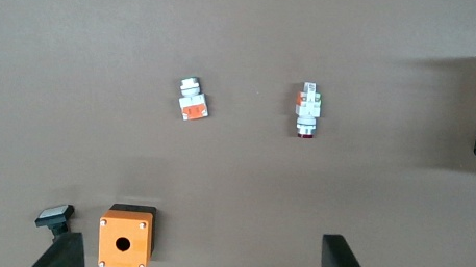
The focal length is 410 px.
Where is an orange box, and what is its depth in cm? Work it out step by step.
Pixel: (126, 224)
Opposite edges: (99, 235), (153, 239)
Size in pixels = sqrt((153 - 99)^2 + (239 - 235)^2) = 54 px
Actual size ≈ 7.9 cm
Distance = focal length * actual size / size in pixels = 410 * 7.9 / 54 = 60.0 cm
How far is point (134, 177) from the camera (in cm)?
64.5
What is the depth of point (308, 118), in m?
0.59
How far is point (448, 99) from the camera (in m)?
0.63
